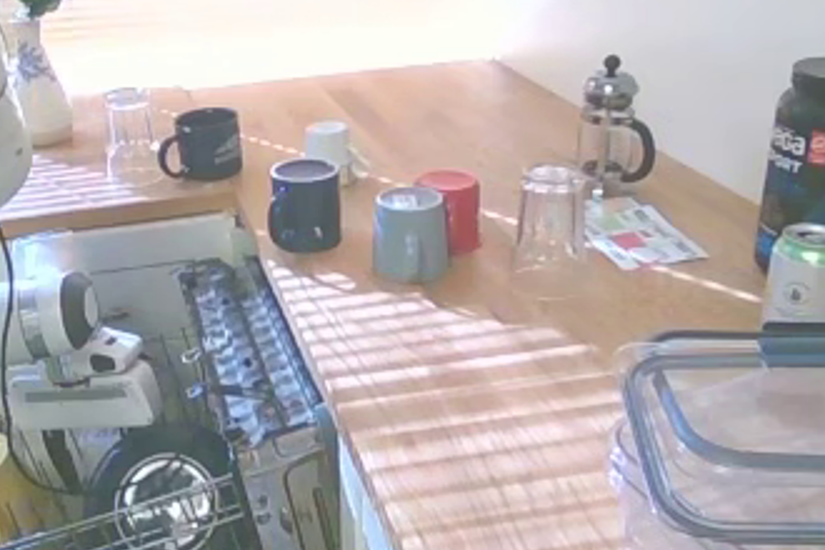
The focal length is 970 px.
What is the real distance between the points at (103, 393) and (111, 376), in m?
0.036
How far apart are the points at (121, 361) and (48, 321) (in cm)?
13.5
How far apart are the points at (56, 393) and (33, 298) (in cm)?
20.2
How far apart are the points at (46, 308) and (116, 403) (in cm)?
19.3
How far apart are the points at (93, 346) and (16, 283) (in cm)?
14.1
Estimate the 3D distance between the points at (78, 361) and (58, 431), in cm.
13.7
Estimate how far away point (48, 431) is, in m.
1.247
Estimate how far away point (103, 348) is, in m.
1.173
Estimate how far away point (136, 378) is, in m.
1.180
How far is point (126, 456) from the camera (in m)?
1.225
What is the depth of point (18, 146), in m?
0.929
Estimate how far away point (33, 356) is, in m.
1.087
